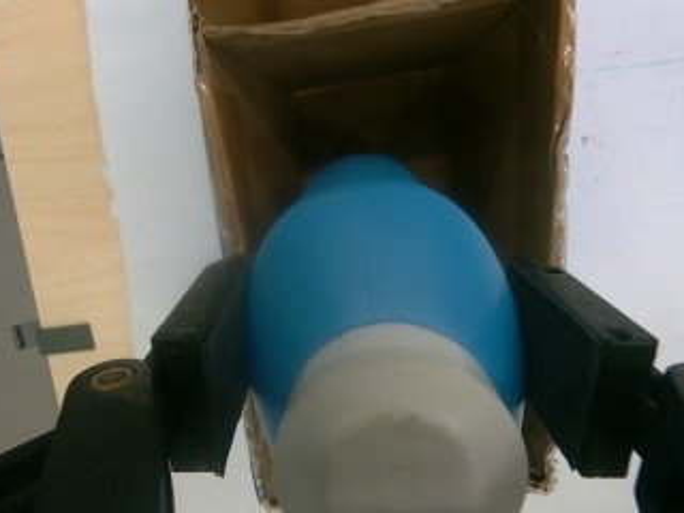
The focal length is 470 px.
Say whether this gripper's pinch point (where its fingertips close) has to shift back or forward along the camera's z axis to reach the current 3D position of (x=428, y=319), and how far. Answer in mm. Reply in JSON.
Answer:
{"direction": "back", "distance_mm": 33}

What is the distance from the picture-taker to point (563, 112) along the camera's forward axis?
124 millimetres

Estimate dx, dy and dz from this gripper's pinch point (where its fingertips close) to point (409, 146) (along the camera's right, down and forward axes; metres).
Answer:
(0.032, -0.073, 0.162)

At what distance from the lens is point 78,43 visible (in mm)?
303

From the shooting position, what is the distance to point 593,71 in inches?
10.70

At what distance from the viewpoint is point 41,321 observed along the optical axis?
0.346m

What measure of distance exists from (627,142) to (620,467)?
0.828ft

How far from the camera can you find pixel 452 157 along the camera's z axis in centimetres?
26.1

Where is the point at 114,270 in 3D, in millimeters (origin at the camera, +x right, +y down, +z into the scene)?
(-164, 10, 330)

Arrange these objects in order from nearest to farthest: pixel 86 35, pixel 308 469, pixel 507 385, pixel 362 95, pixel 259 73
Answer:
pixel 308 469 < pixel 507 385 < pixel 259 73 < pixel 362 95 < pixel 86 35

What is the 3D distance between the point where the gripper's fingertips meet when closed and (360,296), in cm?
3.2

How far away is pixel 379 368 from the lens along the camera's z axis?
6.6 centimetres

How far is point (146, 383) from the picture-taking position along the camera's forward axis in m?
0.071

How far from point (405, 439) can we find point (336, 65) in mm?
171

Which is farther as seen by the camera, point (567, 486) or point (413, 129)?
point (567, 486)

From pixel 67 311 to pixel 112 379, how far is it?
0.318m

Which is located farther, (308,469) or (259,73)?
(259,73)

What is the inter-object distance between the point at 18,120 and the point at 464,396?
0.371 m

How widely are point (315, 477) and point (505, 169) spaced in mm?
136

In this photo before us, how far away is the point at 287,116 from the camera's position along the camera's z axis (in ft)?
0.786

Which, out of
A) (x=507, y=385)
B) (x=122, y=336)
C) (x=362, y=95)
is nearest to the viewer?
(x=507, y=385)

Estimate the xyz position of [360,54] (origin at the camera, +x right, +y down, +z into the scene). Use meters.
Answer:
(0.007, -0.077, 0.177)

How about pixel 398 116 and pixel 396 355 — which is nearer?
pixel 396 355

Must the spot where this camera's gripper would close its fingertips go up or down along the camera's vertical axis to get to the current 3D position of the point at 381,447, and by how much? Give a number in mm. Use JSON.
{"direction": "down", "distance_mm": 17}

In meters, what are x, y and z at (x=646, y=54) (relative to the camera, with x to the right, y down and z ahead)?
(0.175, -0.116, 0.268)

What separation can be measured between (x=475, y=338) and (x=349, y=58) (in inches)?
5.44

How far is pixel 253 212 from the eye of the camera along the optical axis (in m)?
0.153
